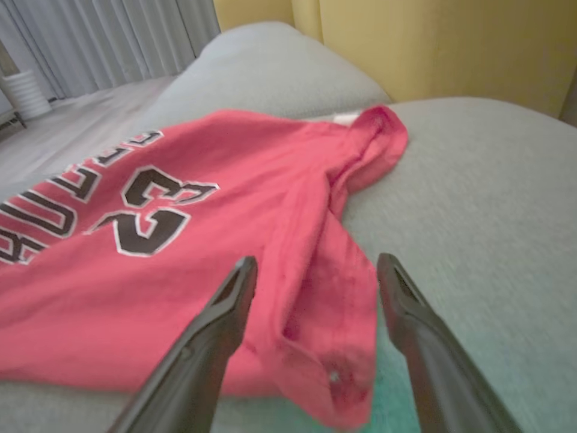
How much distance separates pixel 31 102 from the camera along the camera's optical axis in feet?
8.83

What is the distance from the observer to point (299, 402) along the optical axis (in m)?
0.11

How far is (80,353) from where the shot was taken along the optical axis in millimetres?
144

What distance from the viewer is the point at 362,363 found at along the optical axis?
0.11 metres

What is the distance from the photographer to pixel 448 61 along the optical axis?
48.8 centimetres

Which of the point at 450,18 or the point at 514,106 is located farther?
the point at 450,18

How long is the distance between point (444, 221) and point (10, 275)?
0.28 meters

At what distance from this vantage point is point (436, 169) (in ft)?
0.78

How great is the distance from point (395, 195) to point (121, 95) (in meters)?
3.27

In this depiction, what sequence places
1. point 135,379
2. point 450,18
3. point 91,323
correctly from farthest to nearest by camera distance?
point 450,18
point 91,323
point 135,379

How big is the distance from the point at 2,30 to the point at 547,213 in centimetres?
419.2

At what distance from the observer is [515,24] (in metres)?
0.45

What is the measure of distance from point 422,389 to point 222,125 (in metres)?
0.28

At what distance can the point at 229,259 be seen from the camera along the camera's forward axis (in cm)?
17.0

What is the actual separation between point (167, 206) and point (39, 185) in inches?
3.72

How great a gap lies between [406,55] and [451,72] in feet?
0.30

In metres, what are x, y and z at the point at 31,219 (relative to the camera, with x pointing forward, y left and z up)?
(0.227, 0.188, -0.002)

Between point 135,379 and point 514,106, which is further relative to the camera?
point 514,106

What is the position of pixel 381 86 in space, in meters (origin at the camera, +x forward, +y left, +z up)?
(0.671, -0.209, 0.289)

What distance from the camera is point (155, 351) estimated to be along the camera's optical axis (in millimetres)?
140

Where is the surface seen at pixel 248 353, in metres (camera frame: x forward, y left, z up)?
(0.128, 0.018, -0.061)

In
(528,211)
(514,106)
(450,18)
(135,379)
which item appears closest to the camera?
(135,379)

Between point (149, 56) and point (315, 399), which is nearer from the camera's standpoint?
point (315, 399)
